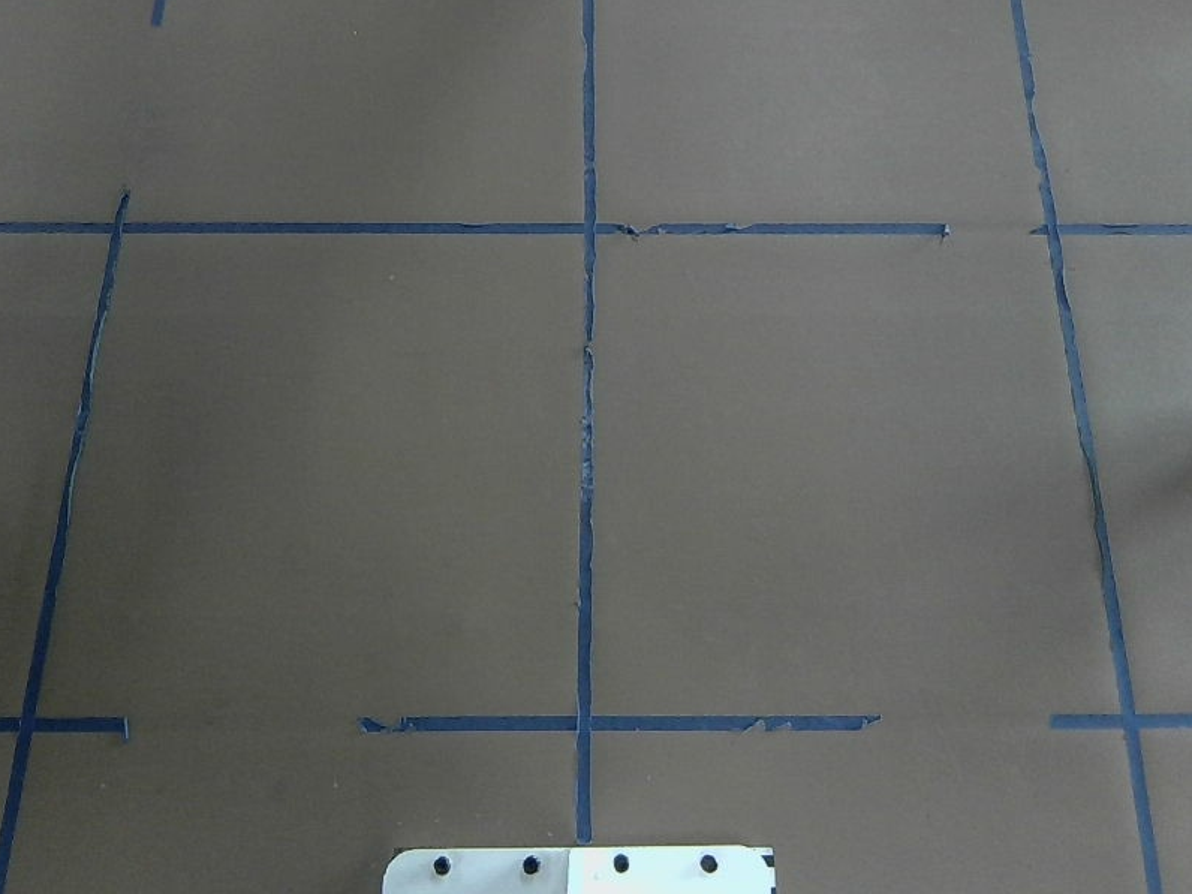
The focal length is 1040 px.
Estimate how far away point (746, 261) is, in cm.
88.9
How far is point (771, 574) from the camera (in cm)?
79.4
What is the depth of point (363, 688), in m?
0.764
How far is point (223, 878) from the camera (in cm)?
71.4
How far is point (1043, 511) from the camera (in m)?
0.816
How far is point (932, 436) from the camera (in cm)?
83.6
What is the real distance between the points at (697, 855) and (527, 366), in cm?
38.5
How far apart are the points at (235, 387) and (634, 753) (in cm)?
42.8
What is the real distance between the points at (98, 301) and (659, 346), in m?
0.470
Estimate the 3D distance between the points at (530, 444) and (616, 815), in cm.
28.0
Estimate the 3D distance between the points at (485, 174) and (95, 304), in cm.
34.4
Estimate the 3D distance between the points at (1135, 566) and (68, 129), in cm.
97.0
